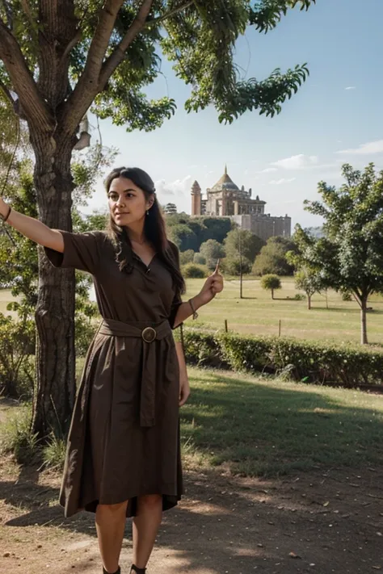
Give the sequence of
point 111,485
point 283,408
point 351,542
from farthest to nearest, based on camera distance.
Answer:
point 283,408, point 351,542, point 111,485

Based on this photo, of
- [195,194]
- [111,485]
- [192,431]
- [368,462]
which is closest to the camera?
[111,485]

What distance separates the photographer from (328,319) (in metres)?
32.6

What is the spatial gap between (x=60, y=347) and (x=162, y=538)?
7.20ft

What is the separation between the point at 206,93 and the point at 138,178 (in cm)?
436

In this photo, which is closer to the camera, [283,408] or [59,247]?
[59,247]

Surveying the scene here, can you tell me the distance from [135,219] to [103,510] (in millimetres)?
1286

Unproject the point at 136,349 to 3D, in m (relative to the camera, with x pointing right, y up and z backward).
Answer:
(-0.24, -0.27, -2.33)

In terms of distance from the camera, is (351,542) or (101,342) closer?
(101,342)

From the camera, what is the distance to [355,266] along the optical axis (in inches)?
797

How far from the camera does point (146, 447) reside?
2365mm

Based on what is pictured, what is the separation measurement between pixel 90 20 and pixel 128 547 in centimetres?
463

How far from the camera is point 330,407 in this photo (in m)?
7.50

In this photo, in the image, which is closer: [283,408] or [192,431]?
[192,431]

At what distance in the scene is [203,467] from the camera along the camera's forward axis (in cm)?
468

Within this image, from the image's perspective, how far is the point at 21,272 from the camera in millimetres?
7328

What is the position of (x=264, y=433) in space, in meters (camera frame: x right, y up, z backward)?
(0.77, -1.54, -5.71)

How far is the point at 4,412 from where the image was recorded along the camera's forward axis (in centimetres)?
708

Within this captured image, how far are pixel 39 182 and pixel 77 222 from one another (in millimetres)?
2977

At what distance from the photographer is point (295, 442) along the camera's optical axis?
531cm

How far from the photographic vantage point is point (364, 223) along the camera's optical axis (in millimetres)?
20797

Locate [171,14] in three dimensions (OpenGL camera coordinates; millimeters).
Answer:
(-188, 2594, -5137)

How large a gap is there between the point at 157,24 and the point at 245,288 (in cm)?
4406
